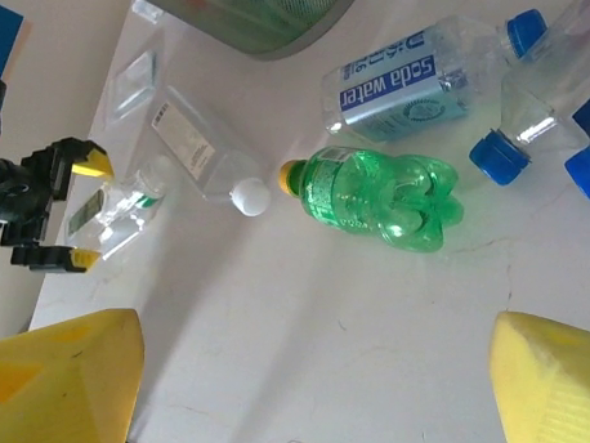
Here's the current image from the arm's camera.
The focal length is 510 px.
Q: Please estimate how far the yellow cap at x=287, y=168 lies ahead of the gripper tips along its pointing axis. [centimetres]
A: roughly 30.2 centimetres
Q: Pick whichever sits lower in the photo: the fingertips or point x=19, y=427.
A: point x=19, y=427
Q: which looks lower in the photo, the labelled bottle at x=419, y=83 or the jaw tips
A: the jaw tips
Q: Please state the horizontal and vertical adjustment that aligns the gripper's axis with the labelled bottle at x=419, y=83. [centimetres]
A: right by 6.9 centimetres and down by 3.6 centimetres
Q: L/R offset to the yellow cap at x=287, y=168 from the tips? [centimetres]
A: left by 2.2 centimetres
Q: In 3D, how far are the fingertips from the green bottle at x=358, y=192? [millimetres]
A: roughly 240 millimetres
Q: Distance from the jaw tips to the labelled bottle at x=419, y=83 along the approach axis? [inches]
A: roughly 9.9 inches
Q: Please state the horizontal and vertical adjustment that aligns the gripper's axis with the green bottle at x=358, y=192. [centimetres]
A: right by 2.9 centimetres and down by 9.9 centimetres
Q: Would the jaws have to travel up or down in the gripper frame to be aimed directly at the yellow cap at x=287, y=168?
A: down
